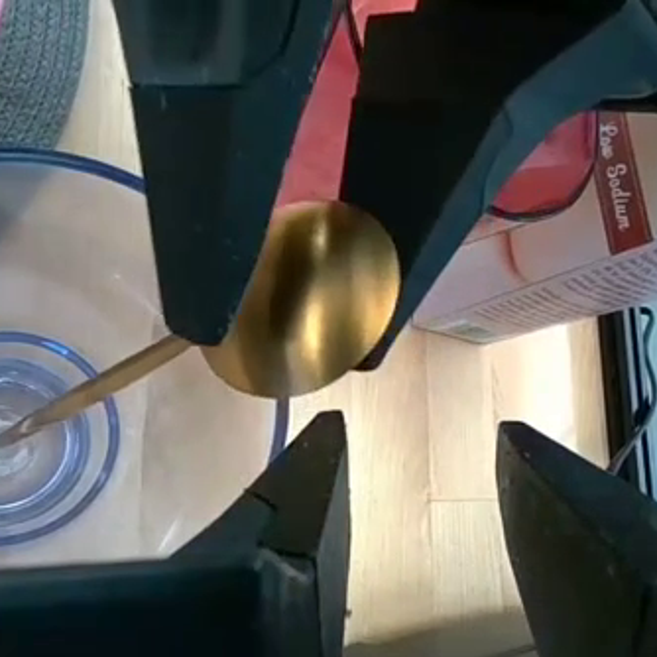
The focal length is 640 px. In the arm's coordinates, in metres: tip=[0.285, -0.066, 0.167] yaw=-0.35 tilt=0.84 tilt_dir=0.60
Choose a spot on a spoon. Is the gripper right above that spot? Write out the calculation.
Spoon: at (242, 323)
Where the gripper would land: (163, 506)
Offset right in the image ≈ -0.034 m (measured in the arm's xy plane; from this camera angle, the point appears right of the landing spot)
Offset up in the image ≈ 0.021 m
Image right, in the arm's axes = (cos(yaw), sin(yaw)) = (cos(-0.35), sin(-0.35)) = (0.939, -0.343)
Image up, in the arm's axes = (-sin(yaw), cos(yaw)) = (0.343, 0.939)
Move = offset right × image right + offset up × image up = -0.034 × (0.939, -0.343) + 0.021 × (0.343, 0.939) = (-0.025, 0.031) m
Target = tip + move = (0.285, -0.066) + (-0.025, 0.031) = (0.260, -0.035) m
Distance to move = √((-0.025)² + 0.031²) = 0.040 m
Lined up (within 0.02 m)? 0.040 ≥ 0.02, so no
